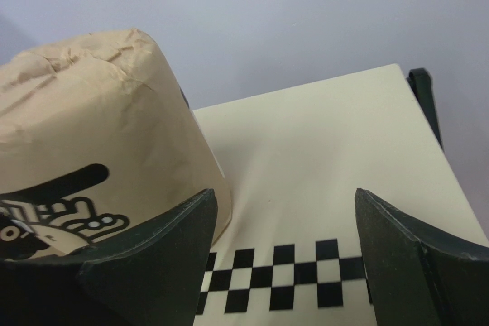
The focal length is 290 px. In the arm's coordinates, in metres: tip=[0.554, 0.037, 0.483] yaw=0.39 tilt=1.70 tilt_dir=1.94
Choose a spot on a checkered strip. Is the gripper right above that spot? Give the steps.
Checkered strip: at (285, 271)
Spot straight below the gripper: (298, 231)
Gap right in the picture ≈ -0.008 m
Gap up in the picture ≈ -0.024 m
Picture right, in the arm's axes = (cos(yaw), sin(yaw)) = (cos(0.39), sin(0.39)) = (0.925, 0.380)
Picture up, in the arm's axes = (-sin(yaw), cos(yaw)) = (-0.380, 0.925)
Move = gap right × picture right + gap up × picture up = -0.008 × (0.925, 0.380) + (-0.024) × (-0.380, 0.925) = (0.002, -0.025) m
Goal = tip + move = (0.554, 0.037) + (0.002, -0.025) = (0.556, 0.012) m
Distance to move = √(0.002² + (-0.025)²) = 0.025 m
Lined up (within 0.02 m)? 0.025 ≥ 0.02, so no
